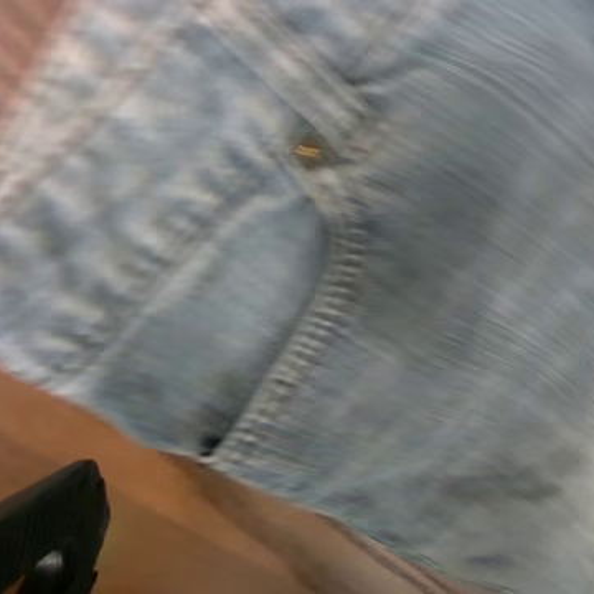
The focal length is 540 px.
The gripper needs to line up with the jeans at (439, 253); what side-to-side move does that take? right 0.023 meters
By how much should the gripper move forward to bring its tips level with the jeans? 0.089 meters
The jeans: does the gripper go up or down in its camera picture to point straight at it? up
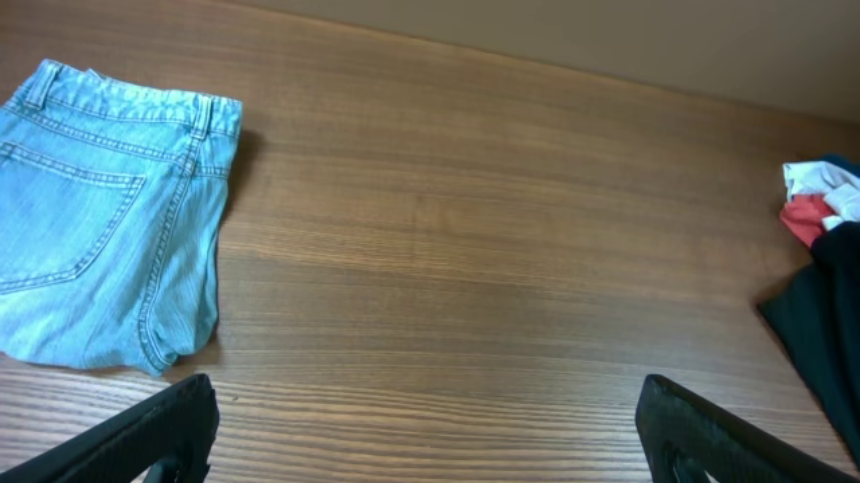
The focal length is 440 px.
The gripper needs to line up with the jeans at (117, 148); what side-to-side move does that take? left 0.297 meters
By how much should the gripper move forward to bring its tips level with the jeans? 0.334 meters
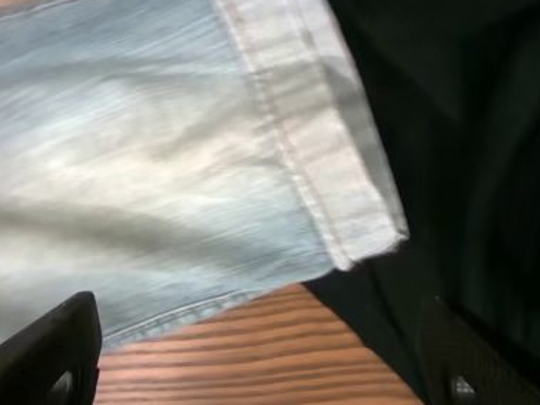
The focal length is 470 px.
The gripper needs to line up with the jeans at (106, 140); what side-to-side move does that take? left 0.089 meters
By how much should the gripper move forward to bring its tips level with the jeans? 0.158 meters
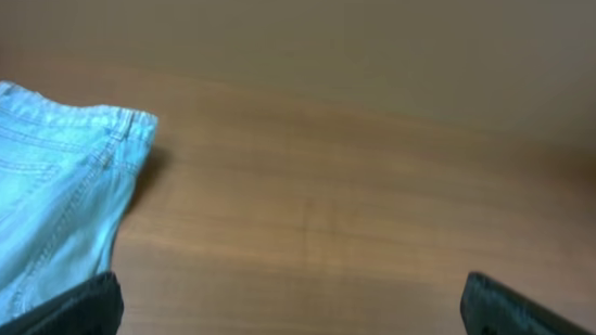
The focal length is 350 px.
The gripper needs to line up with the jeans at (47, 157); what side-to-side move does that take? left 0.252 meters
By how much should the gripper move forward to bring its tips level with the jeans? 0.250 meters
